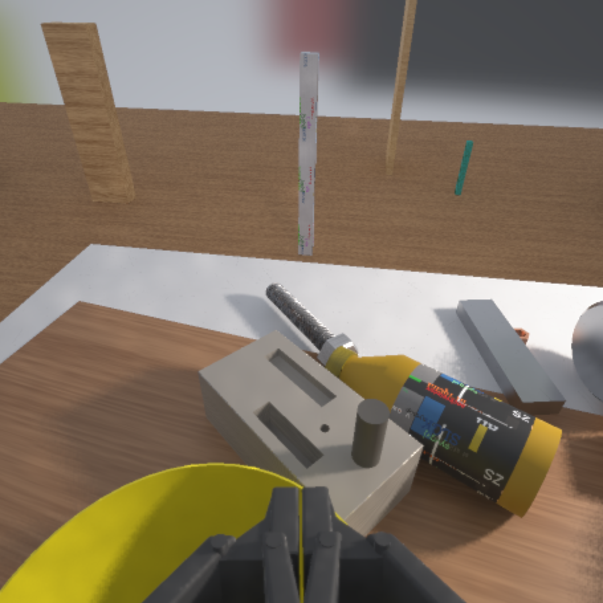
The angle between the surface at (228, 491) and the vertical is 14 degrees.
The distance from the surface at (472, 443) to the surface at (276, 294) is 9.2 in.
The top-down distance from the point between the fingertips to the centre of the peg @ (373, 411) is 3.3 in.
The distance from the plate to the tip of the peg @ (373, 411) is 1.5 in.
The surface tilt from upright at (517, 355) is 90 degrees.
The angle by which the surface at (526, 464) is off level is 40 degrees.
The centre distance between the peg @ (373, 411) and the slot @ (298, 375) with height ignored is 2.9 in.
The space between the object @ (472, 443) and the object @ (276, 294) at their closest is 0.2 in.
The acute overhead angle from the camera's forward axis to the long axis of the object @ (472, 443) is 53 degrees.
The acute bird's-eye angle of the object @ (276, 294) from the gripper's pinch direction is 58 degrees.
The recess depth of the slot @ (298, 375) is 0.3 in.
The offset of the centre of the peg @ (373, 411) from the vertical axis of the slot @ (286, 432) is 1.9 in.
